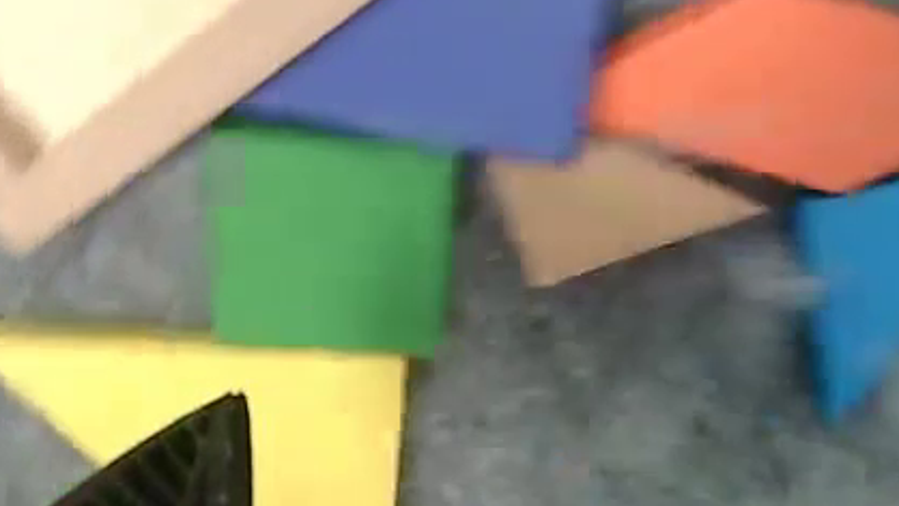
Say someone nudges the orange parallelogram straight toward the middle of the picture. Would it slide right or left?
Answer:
left
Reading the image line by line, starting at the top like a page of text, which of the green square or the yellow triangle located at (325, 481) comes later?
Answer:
the yellow triangle
